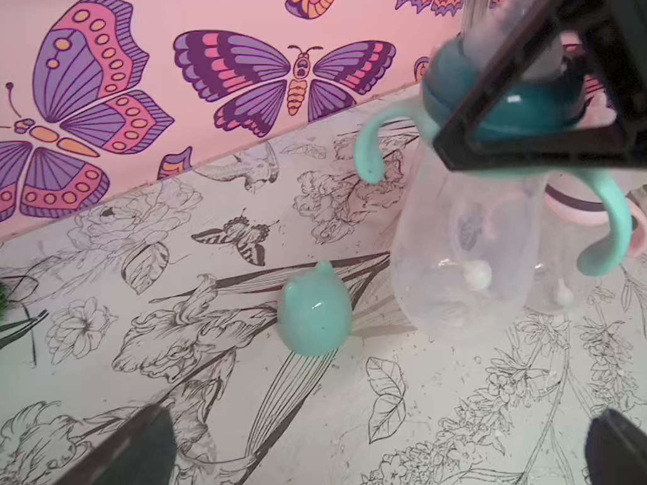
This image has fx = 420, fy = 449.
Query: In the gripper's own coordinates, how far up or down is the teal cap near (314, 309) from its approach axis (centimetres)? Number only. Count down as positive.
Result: 15.2
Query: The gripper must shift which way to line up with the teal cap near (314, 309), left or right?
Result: left
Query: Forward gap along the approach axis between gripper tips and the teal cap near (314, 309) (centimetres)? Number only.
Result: 21.0
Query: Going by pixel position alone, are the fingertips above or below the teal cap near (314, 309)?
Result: below
